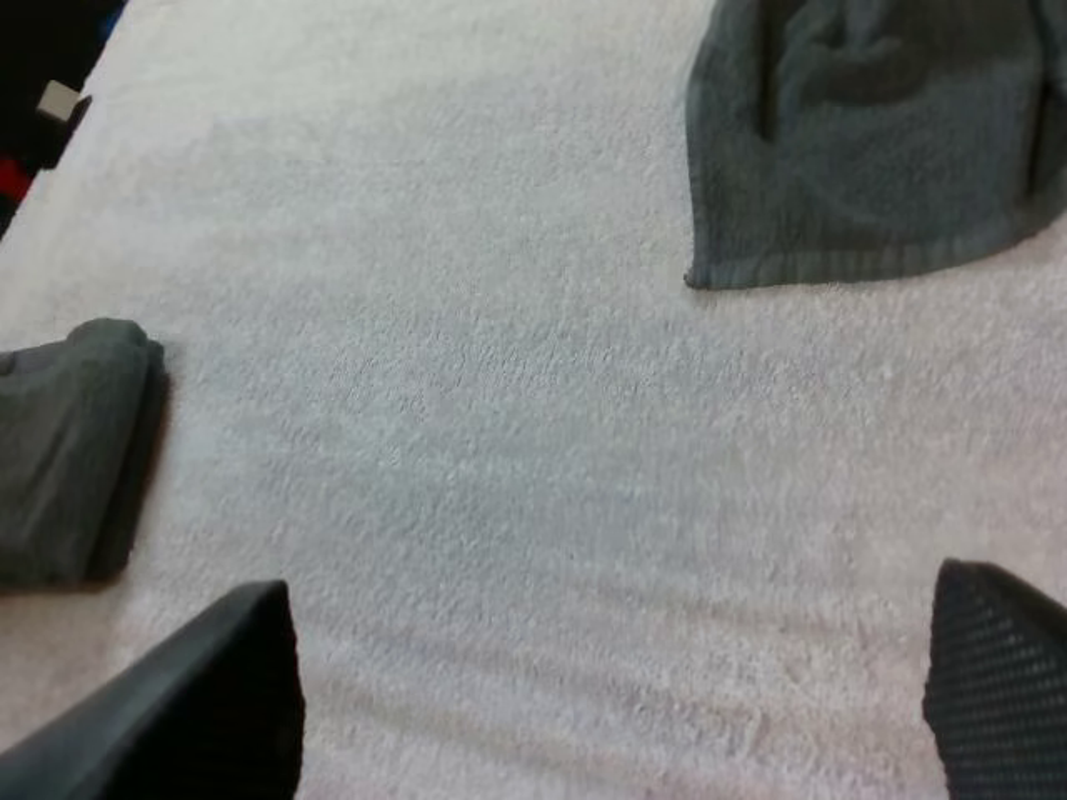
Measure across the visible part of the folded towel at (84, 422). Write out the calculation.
Actual size ≈ 14.6 cm
Opposite edges: (84, 324), (84, 582)
Size in pixels = 582 - 324 = 258 px
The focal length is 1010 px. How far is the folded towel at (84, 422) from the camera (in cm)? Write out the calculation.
Depth = focal length · actual size / size in pixels = 1010 · 14.6 / 258 = 57.2 cm
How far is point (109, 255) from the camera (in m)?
0.71
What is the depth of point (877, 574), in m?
0.39
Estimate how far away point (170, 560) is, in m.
0.56
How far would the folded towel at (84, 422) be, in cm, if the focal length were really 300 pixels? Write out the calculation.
Depth = focal length · actual size / size in pixels = 300 · 14.6 / 258 = 17.0 cm
